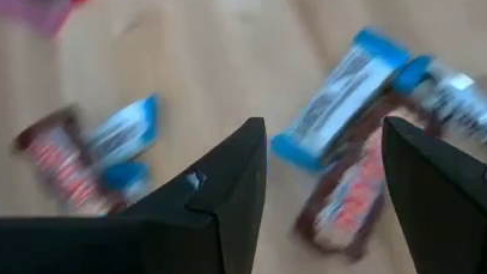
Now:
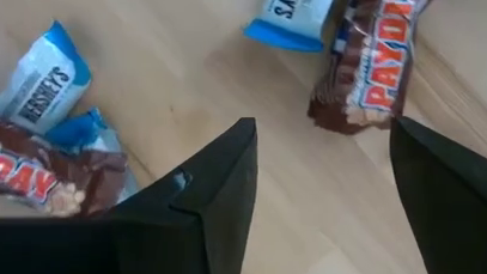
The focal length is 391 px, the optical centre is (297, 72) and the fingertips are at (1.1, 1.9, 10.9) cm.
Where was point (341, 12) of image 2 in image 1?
[337, 146]
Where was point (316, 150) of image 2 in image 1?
[292, 263]
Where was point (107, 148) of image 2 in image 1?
[137, 193]
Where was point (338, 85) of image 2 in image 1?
[317, 199]
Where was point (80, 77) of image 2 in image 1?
[148, 135]
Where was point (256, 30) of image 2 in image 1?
[278, 141]
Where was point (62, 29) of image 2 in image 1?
[154, 101]
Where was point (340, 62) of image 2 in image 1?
[324, 181]
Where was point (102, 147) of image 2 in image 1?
[135, 191]
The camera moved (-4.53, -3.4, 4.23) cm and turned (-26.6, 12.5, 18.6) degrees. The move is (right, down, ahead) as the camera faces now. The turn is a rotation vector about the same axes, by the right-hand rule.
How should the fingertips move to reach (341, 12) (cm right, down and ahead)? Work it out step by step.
Same point in image 1: (337, 146)
Lens distortion: small
Without the rotation = (337, 146) rotated by (26.6, -12.5, -18.6) degrees = (243, -40)
Disparity in x = 243 − 341 = -98 px
Pixels from centre = 243 − 297 = -54 px
Depth = (focal length × move right − pixels from centre × move ahead) ÷ disparity = (391 × (-4.53) − (-54) × 4.23) ÷ (-98) = (-1771.23 − (-228.42)) ÷ (-98) = -1542.81 ÷ (-98) = 15.7 cm
Right of the camera = (x − centre x) × depth ÷ focal length = (341 − 297) × 15.7 ÷ 391 = 1.8 cm
Down from the camera = (y − centre y) × depth ÷ focal length = (12 − 72) × 15.7 ÷ 391 = -2.4 cm
Offset = (right, down, depth) − fingertips = (1.8, -2.4, 15.7) − (1.1, 1.9, 10.9) = (0.7, -4.3, 4.8) cm
Between the fingers? no
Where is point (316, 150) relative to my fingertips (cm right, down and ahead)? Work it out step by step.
Same point in image 1: (292, 263)
Lens distortion: small
Without the rotation = (292, 263) rotated by (26.6, -12.5, -18.6) degrees = (238, 77)
Disparity in x = 238 − 316 = -78 px
Pixels from centre = 238 − 297 = -59 px
Depth = (focal length × move right − pixels from centre × move ahead) ÷ disparity = (391 × (-4.53) − (-59) × 4.23) ÷ (-78) = (-1771.23 − (-249.57)) ÷ (-78) = -1521.66 ÷ (-78) = 19.5 cm
Right of the camera = (x − centre x) × depth ÷ focal length = (316 − 297) × 19.5 ÷ 391 = 0.9 cm
Down from the camera = (y − centre y) × depth ÷ focal length = (150 − 72) × 19.5 ÷ 391 = 3.9 cm
Offset = (right, down, depth) − fingertips = (0.9, 3.9, 19.5) − (1.1, 1.9, 10.9) = (-0.2, 2.0, 8.6) cm
Between the fingers? no
